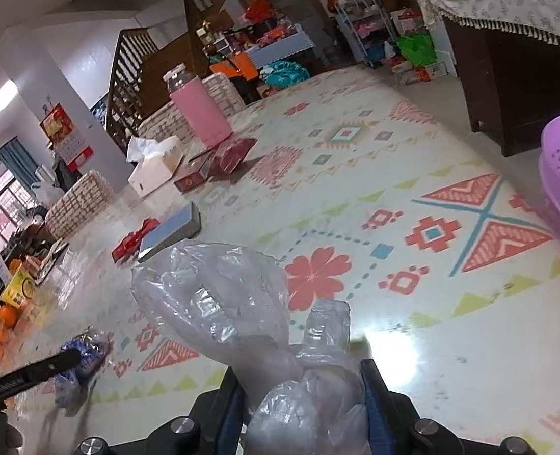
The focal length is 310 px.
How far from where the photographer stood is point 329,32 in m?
4.101

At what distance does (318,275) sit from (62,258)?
0.899 meters

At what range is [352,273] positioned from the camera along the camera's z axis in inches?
7.59

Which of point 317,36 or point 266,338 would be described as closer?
point 266,338

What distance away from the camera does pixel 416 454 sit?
5.7cm

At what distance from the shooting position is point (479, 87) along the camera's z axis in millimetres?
1248

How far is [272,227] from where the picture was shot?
280 mm

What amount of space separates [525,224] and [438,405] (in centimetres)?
12.6

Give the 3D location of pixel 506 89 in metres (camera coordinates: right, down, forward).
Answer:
(1.020, -0.711, 1.079)

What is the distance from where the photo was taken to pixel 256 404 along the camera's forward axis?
86 mm

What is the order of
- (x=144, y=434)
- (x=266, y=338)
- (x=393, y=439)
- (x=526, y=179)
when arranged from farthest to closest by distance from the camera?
(x=526, y=179)
(x=144, y=434)
(x=266, y=338)
(x=393, y=439)

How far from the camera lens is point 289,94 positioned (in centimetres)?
67.7

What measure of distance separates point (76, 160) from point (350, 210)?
3276 millimetres

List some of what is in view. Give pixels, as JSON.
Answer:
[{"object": "clear crumpled plastic bag", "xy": [255, 341]}]

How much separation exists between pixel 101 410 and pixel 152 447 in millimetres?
227

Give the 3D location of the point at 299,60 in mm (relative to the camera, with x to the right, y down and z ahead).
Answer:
(161, -1659, 2773)

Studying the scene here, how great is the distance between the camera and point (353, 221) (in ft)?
0.760

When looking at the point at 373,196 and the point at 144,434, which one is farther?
the point at 373,196
